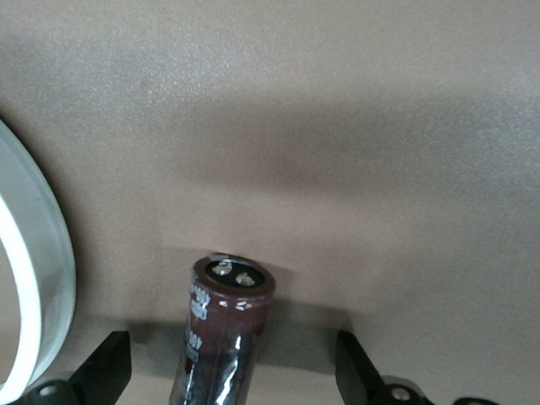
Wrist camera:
> Tell the distance of the fingers tips to the capacitor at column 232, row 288. (Unit: m) Leave out the unit.
0.064
